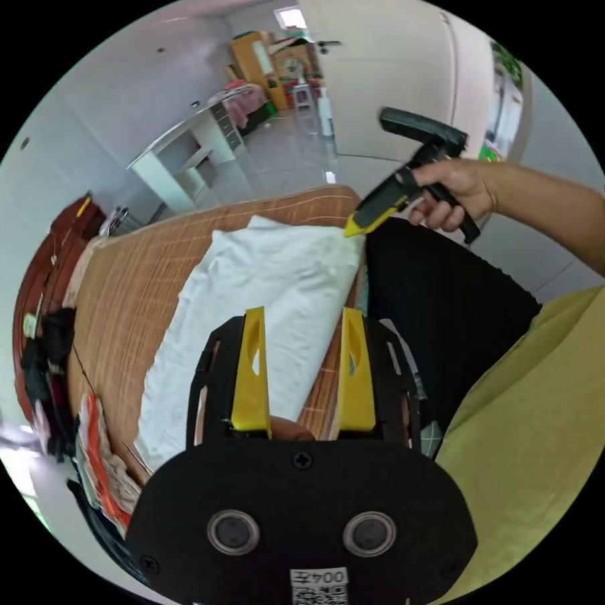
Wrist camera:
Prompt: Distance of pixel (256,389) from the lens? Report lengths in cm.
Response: Around 7.0 cm.

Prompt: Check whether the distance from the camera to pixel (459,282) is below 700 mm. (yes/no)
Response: Yes.

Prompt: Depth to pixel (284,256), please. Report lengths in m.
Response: About 0.421 m.

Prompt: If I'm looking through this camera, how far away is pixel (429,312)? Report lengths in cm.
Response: It's 33.3 cm away.

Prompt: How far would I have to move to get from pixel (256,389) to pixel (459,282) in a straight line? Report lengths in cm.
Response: About 43.1 cm apart.

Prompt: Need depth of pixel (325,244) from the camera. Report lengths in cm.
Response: About 39.1 cm from the camera.

